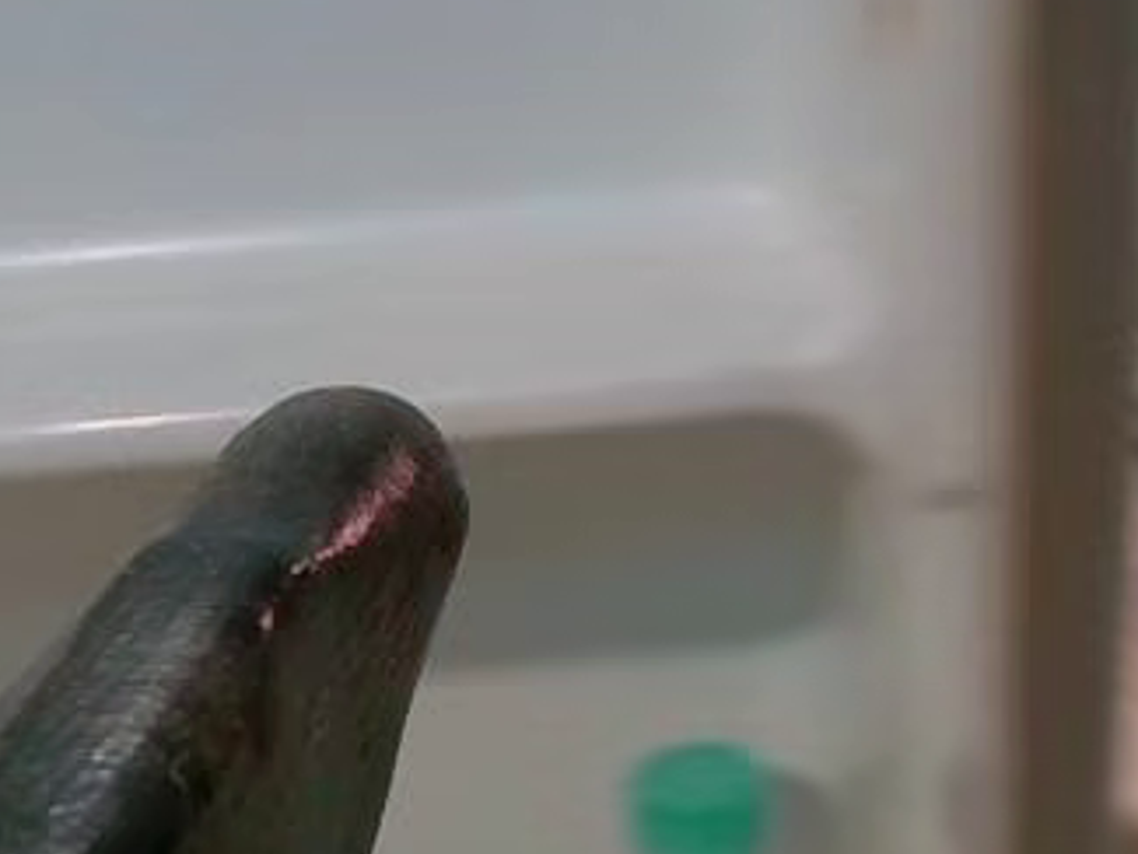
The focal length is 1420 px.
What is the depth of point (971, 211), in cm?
18.3
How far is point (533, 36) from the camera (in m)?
0.22
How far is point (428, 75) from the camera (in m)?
0.22
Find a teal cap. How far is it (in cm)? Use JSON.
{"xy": [698, 792], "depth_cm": 27.8}
